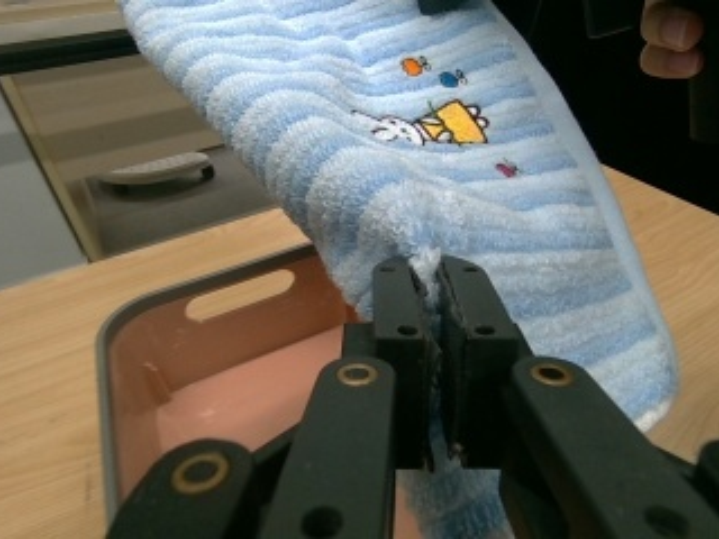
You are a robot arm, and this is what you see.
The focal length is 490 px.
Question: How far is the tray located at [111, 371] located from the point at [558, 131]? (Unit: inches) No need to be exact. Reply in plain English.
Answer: The 3D distance between the tray located at [111, 371] and the point at [558, 131] comes to 11 inches.

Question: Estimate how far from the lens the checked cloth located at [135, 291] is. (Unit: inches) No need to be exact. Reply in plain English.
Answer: I can't see the checked cloth here.

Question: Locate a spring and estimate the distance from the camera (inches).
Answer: The camera can't see the spring from here.

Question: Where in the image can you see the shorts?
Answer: The camera can't see the shorts from here.

